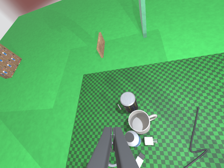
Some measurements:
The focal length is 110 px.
The mug at 140,121 appears at a camera distance of 527 mm.
Looking at the can at 128,101 and the bottle at 132,139, the one further back is the can.
The camera depth at point 92,80 is 742 mm.
Between point 49,152 and point 197,136, the object deeper in the scene is point 49,152.
Point 193,98 is at a depth of 512 mm.
